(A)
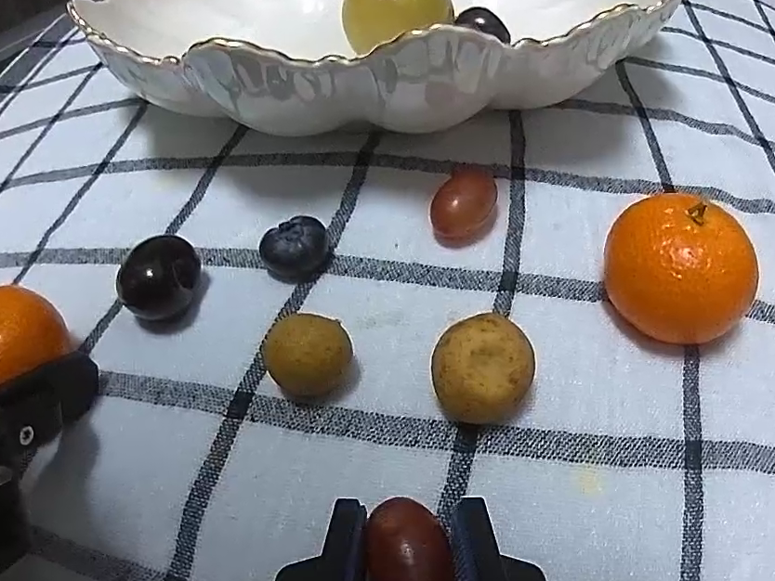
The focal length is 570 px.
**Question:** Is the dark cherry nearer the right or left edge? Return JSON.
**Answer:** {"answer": "left"}

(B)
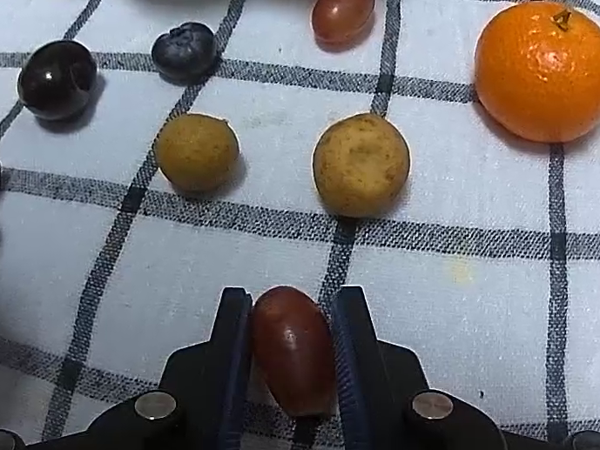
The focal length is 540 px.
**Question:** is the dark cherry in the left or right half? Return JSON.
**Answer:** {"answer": "left"}

